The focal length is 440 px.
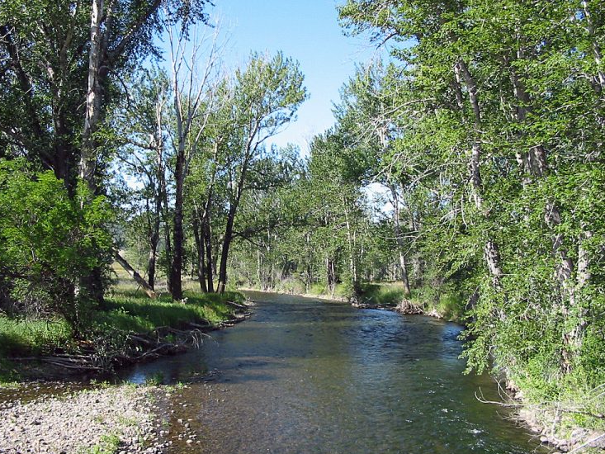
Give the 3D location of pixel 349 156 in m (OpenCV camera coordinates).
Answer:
(4.35, -6.52, 40.19)

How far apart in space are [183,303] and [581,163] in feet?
64.7

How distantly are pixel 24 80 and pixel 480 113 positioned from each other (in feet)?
61.0

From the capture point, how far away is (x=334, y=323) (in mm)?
26775

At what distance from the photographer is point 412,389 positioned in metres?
13.1

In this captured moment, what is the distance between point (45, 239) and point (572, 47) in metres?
13.5

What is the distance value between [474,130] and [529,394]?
19.9 ft

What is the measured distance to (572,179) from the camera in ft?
25.3

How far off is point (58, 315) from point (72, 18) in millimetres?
12407

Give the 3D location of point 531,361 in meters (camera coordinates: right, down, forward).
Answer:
(5.30, 3.12, 10.06)

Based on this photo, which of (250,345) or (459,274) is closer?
(250,345)

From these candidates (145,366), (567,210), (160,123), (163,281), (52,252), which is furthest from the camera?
(163,281)

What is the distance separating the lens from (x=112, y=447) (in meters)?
8.22

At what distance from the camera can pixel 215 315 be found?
82.9ft

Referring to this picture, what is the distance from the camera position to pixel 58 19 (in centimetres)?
1800

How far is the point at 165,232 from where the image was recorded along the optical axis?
107ft

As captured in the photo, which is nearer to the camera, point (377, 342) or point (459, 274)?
point (377, 342)

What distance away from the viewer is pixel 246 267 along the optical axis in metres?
73.5

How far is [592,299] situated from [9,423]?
11693mm

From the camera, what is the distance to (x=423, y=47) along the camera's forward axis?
12.2m

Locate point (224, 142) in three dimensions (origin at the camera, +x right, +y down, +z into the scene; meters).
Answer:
(-5.58, -6.02, 30.98)

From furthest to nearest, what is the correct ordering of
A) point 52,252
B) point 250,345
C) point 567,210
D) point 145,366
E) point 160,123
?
point 160,123 → point 250,345 → point 145,366 → point 52,252 → point 567,210

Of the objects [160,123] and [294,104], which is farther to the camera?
[294,104]
